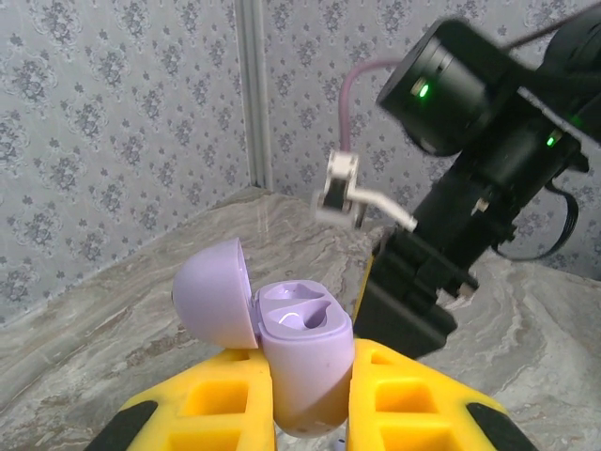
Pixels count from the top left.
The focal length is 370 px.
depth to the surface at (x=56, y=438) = 37 cm
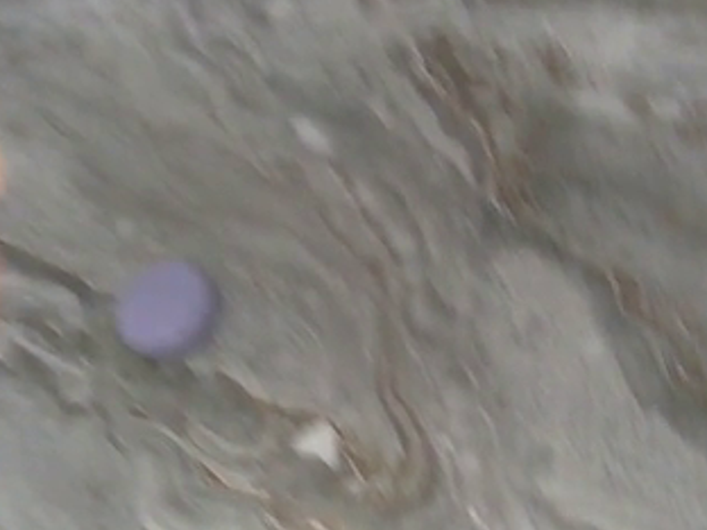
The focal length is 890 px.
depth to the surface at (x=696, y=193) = 40 cm
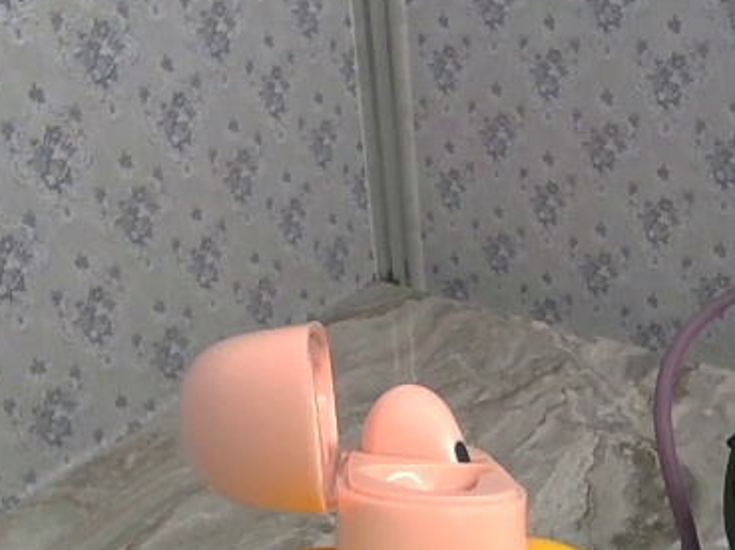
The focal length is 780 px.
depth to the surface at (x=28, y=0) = 56 cm
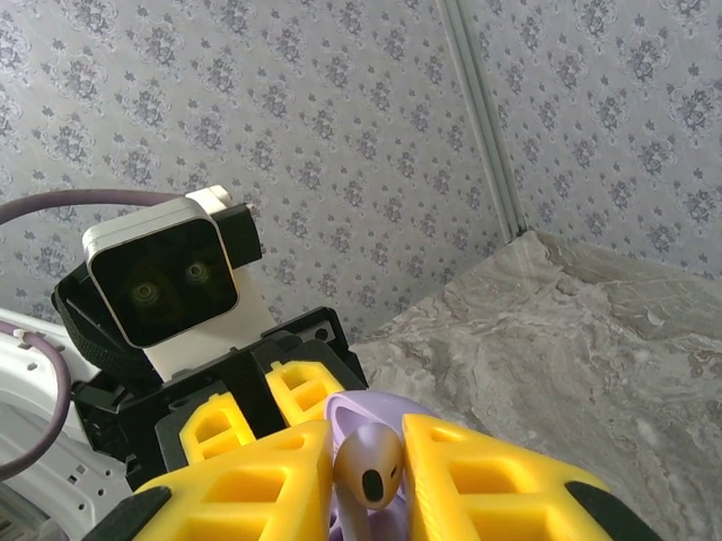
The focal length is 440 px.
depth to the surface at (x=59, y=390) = 27 cm
